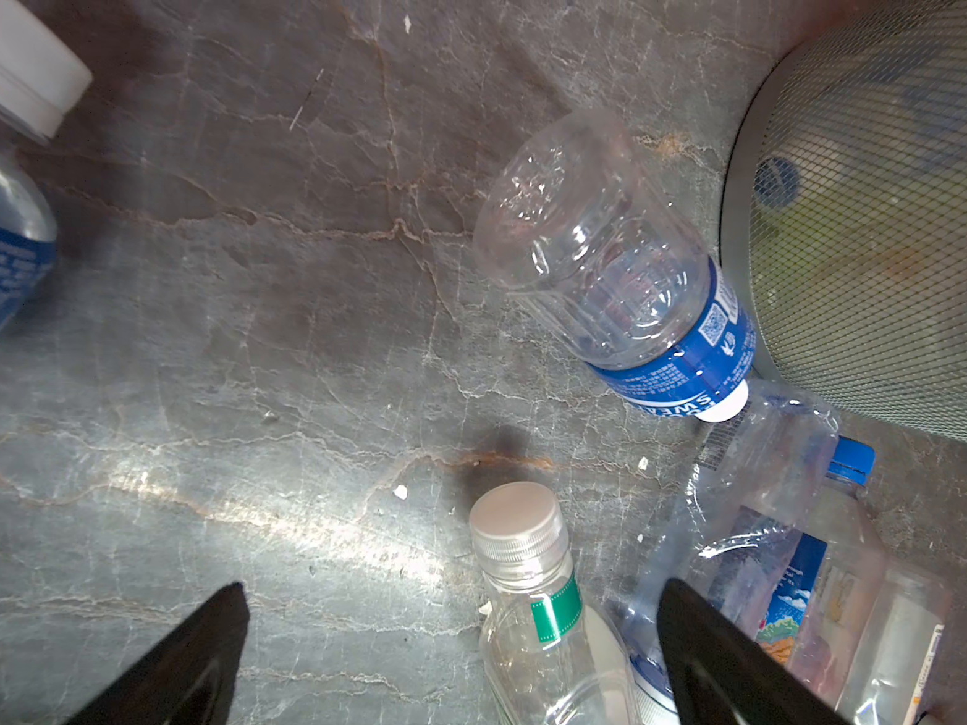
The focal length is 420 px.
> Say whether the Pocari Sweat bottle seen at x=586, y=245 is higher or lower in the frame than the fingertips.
higher
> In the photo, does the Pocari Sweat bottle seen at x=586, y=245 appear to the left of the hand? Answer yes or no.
no
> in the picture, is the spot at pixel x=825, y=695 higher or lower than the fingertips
lower
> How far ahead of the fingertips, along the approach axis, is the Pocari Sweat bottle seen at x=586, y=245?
roughly 65 mm
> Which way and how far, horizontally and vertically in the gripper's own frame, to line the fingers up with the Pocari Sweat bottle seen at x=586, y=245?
40 mm to the right / 62 mm up
